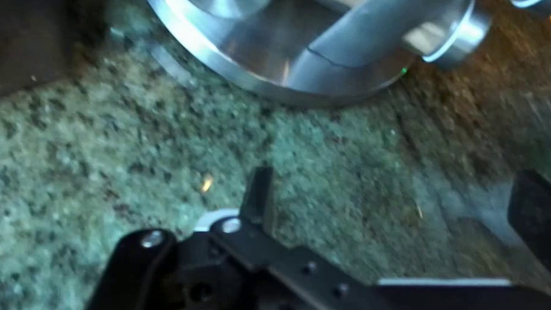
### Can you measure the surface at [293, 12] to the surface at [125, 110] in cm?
Around 10.0 cm

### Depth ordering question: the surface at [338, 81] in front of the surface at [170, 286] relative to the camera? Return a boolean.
False

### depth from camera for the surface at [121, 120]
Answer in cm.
Around 21.2 cm

